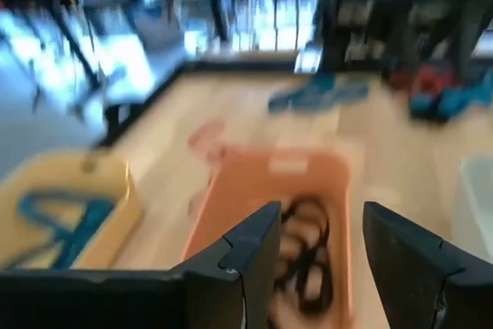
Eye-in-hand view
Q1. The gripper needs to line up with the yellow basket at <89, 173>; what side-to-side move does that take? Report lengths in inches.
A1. Left by 10.8in.

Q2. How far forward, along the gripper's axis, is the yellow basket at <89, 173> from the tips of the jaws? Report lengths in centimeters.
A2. 26.0cm.

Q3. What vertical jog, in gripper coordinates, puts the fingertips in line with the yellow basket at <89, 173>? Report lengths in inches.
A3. Down by 3.2in.

